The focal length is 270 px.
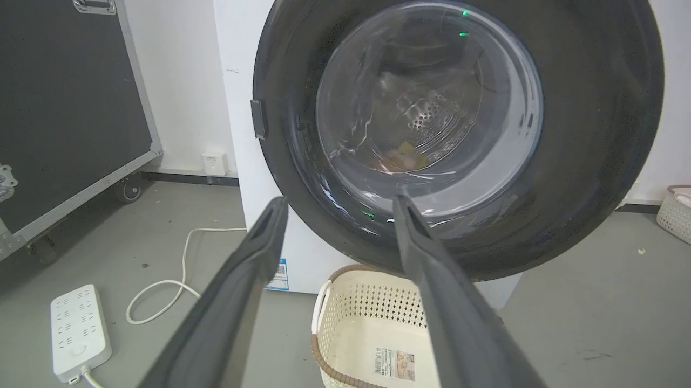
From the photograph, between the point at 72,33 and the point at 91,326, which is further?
the point at 72,33

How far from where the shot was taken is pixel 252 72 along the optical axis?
0.397 meters

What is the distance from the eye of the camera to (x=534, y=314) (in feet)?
2.134

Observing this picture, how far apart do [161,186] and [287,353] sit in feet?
3.281

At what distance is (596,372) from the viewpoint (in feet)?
1.718

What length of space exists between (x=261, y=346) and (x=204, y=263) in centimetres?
33.5

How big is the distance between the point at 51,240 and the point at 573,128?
4.278ft

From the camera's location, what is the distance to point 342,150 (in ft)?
1.601

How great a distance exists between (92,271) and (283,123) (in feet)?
2.577

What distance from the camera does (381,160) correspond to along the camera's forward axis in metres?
0.503

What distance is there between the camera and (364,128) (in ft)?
1.572

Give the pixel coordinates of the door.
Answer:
[594,135]

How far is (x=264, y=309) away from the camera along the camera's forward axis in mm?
643

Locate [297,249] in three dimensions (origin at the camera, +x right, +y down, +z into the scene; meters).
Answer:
(-0.104, 0.137, 0.584)

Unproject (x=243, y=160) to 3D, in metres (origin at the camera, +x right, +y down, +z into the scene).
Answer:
(-0.186, -0.049, 0.486)

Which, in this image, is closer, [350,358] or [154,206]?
[350,358]

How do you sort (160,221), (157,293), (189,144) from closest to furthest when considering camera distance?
(157,293) < (160,221) < (189,144)

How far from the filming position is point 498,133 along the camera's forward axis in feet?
1.422
